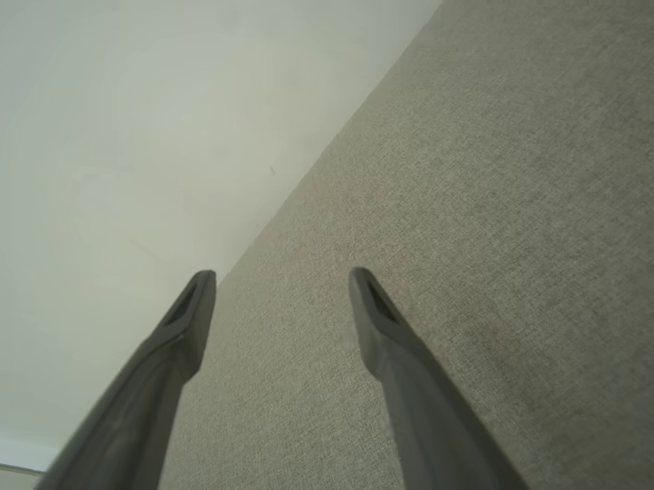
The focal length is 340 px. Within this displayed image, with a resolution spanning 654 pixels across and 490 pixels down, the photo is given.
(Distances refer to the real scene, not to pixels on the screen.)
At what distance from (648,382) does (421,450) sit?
0.10 meters

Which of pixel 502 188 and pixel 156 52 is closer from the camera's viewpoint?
pixel 502 188

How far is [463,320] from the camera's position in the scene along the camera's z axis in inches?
6.23

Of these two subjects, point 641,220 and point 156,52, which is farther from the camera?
point 156,52

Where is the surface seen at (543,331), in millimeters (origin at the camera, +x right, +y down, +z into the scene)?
(84, 34, 134)

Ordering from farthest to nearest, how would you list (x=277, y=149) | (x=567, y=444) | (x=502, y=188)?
(x=277, y=149)
(x=502, y=188)
(x=567, y=444)

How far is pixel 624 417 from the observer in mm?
108

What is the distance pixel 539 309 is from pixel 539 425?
44 mm

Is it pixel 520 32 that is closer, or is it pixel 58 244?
pixel 520 32

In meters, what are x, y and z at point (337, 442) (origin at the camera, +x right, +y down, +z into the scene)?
(0.006, 0.107, 0.173)

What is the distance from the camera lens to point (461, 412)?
0.06 metres

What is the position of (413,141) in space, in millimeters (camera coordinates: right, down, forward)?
(61, -73, 251)

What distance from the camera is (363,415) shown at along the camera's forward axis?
0.17 metres

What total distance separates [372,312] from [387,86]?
1.015 ft

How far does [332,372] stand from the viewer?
0.648 ft

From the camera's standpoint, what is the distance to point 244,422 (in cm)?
23.6

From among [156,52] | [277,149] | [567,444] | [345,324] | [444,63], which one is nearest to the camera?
[567,444]

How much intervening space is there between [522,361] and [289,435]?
0.14 m

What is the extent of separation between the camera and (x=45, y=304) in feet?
2.04

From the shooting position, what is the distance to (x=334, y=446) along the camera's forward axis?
174 millimetres

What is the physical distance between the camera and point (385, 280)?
20.3cm

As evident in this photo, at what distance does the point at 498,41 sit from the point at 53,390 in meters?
1.07
